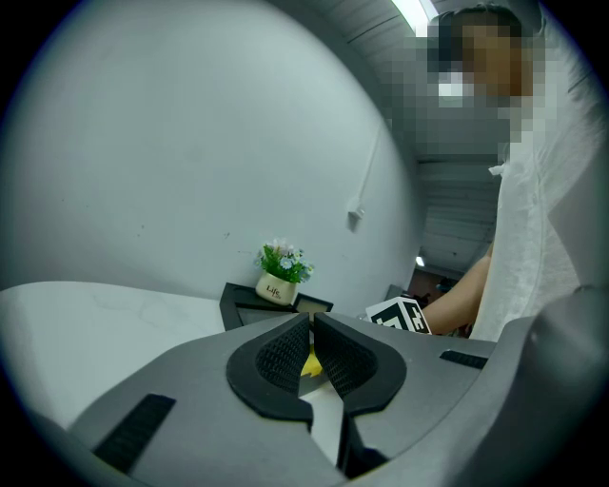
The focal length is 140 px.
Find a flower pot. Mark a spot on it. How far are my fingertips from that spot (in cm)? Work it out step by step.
Where the fingertips would meet: at (319, 308), depth ≈ 11.0 cm
Flower pot: at (271, 288), depth ≈ 40.9 cm
Ahead = object depth - fingertip depth = 40.9 - 11.0 = 29.9 cm
Right of the fingertips ≈ -12.0 cm
Down from the fingertips ≈ 8.3 cm
Total distance = √(ahead² + right² + down²) = √(29.9² + (-12.0)² + 8.3²) = 33.3 cm
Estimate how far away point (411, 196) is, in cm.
137.5
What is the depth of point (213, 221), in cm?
37.7
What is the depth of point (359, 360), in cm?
6.0
